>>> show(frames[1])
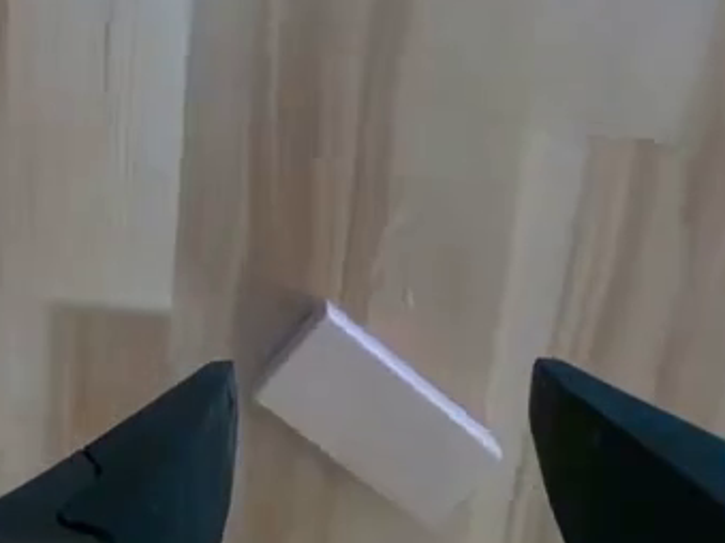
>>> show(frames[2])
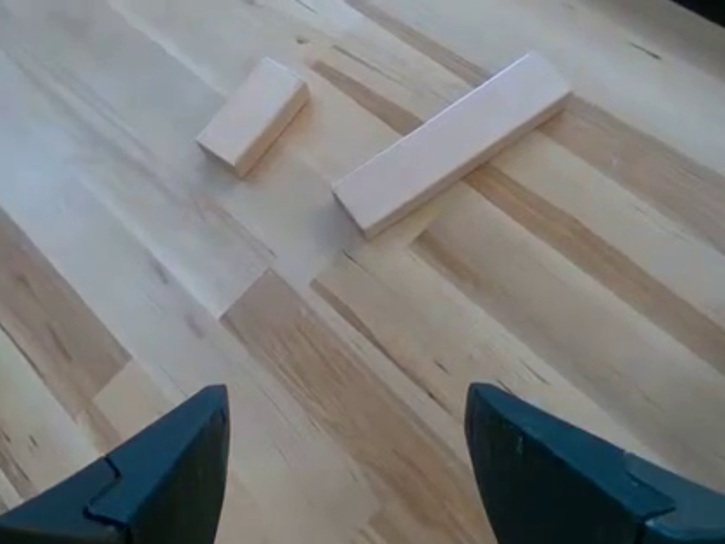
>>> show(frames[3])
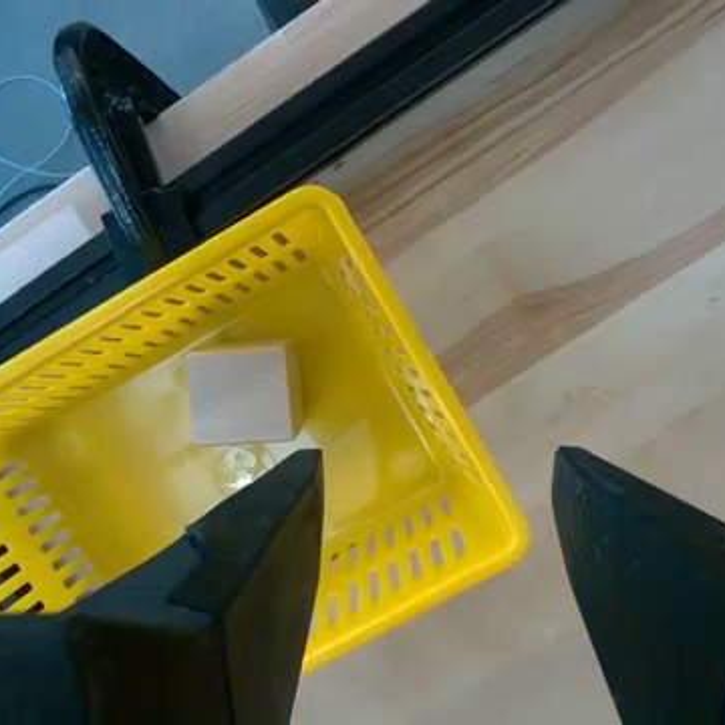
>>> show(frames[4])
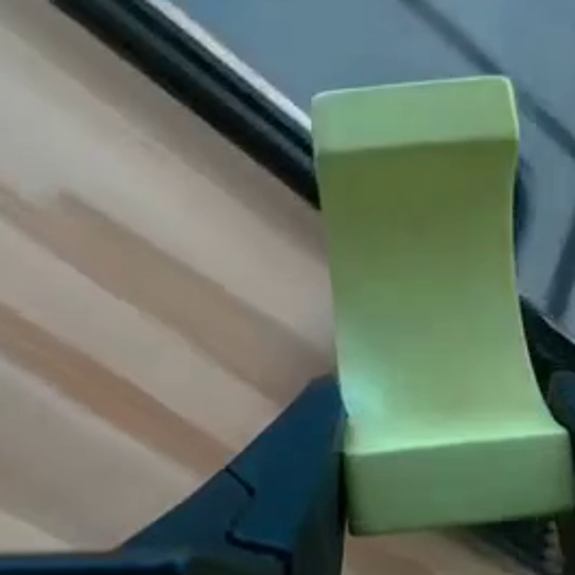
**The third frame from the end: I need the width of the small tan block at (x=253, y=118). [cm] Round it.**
3 cm

